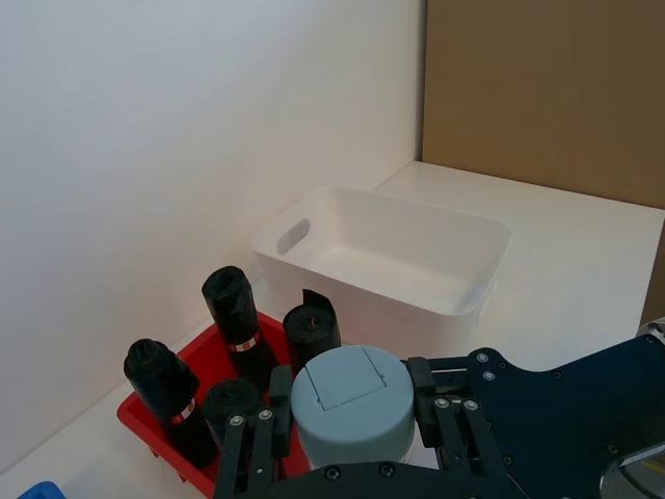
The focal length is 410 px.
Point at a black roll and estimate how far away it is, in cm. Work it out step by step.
Location: (310, 324)
Opposite edges: (286, 335), (337, 324)
Size in the image = √((337 - 286)² + (335 - 324)²) = 52 px
Physical size ≈ 4.2 cm
Depth = focal length · physical size / size in the image = 410 · 4.2 / 52 = 33.1 cm
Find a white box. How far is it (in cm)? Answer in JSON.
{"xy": [405, 269], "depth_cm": 63.8}
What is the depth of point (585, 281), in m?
0.59
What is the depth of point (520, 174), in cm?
85.0
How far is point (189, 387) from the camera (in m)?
0.36
